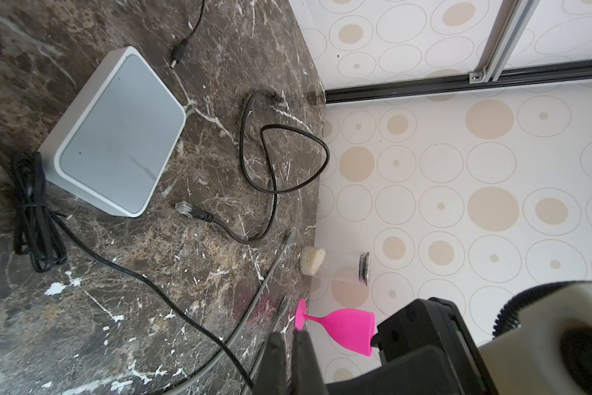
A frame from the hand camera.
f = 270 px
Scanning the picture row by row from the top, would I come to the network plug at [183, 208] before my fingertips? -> Yes.
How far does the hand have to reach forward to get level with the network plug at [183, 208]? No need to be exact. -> I'd say 17 centimetres.
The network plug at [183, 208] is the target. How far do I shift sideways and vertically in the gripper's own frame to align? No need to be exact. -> The in-plane displacement from the gripper axis to the network plug at [183, 208] amounts to 10 centimetres to the left and 4 centimetres down.
